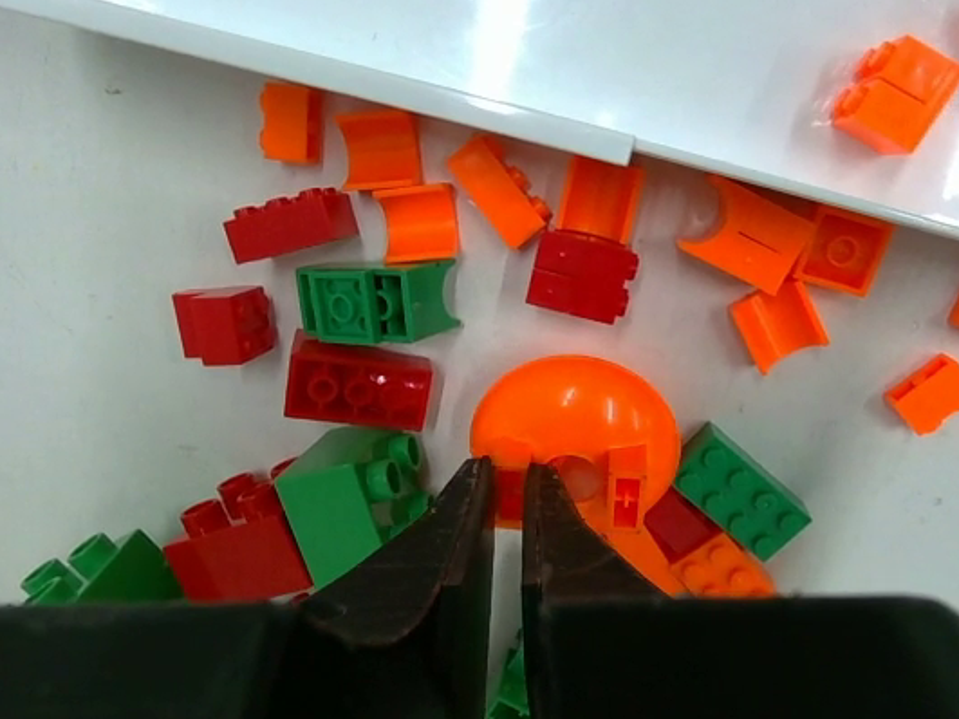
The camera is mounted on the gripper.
If detections are sorted by top-left-origin y in descending order, which comes first, the green brick at pixel x=721, y=479 or the green lego at pixel x=353, y=304?
(A) the green lego
(B) the green brick
Answer:
B
If the green lego at pixel x=353, y=304 were knocked directly away from the green brick at pixel x=721, y=479, would it slide toward the right or left edge of the picture?
(A) right
(B) left
Answer:
B
A curtain is raised over the photo from its bottom edge. Which of the green brick at pixel x=721, y=479 or the green lego at pixel x=353, y=304 gets covered first?
(A) the green brick
(B) the green lego
Answer:
A
Suppose the green lego at pixel x=353, y=304 is rotated so it points at the green brick at pixel x=721, y=479. Does it then point right or left in the camera's view?
(A) right
(B) left
Answer:
A
